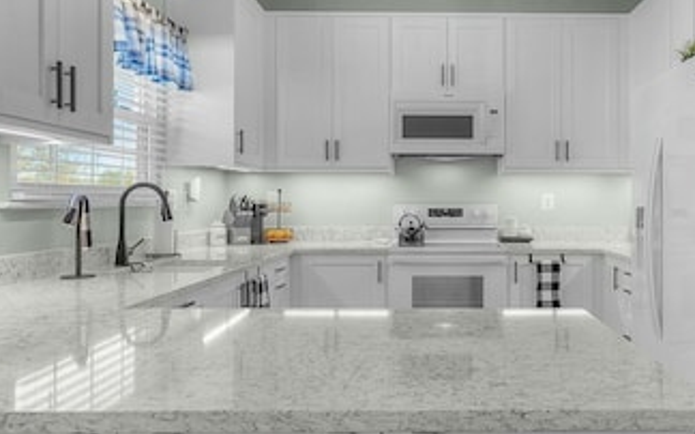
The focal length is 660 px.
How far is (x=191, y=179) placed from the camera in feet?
13.4

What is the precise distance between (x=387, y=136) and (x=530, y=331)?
311 cm

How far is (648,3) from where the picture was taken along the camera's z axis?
3.78 metres

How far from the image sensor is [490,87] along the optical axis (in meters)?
4.29

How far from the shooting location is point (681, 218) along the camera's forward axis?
2444 mm

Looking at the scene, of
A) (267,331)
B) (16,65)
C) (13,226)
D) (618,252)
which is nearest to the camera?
(267,331)

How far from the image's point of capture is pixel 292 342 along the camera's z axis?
1360mm

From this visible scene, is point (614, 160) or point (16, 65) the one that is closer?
point (16, 65)

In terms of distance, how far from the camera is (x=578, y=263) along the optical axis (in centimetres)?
392

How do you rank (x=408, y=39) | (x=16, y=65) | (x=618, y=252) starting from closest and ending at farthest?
(x=16, y=65)
(x=618, y=252)
(x=408, y=39)

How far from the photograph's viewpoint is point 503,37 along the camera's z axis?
4.27 m

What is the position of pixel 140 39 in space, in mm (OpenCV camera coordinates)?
(-919, -810, 3181)

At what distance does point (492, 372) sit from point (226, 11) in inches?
128

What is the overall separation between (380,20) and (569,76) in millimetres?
1306

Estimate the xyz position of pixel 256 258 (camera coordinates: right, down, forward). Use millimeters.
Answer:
(-434, 206, 3418)

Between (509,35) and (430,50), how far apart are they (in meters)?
0.54

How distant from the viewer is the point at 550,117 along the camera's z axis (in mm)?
4258

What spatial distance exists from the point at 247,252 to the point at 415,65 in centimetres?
164

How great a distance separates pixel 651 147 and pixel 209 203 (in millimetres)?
2713

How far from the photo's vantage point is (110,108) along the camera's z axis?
93.4 inches

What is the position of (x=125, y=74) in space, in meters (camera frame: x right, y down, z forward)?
(-1.06, -0.70, 3.44)

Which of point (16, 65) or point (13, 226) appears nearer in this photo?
point (16, 65)

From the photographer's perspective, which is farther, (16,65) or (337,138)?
(337,138)
